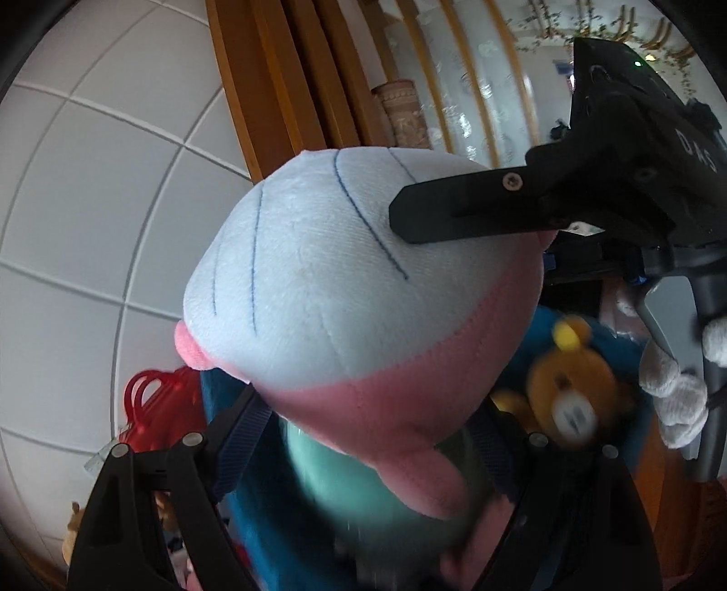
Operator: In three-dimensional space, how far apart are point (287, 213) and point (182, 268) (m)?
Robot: 0.659
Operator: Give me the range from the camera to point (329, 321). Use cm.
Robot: 8.1
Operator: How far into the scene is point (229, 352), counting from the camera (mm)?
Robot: 100
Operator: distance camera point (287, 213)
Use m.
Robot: 0.093
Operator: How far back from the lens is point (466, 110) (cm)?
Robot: 99.1
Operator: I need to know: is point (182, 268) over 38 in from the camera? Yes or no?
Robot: No
